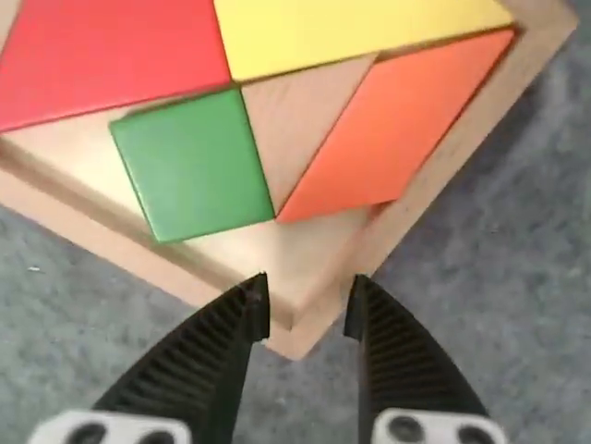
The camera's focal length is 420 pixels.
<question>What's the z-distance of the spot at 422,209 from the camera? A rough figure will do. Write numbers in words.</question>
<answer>eleven centimetres</answer>
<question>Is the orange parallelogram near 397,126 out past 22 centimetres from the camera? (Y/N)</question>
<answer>N</answer>
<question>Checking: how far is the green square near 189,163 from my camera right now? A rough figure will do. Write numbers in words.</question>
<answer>eleven centimetres</answer>
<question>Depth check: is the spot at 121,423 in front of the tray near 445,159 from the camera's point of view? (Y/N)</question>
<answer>Y</answer>
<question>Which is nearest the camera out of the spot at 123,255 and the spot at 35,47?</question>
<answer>the spot at 35,47</answer>
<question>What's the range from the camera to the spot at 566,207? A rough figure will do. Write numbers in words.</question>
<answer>twelve centimetres</answer>
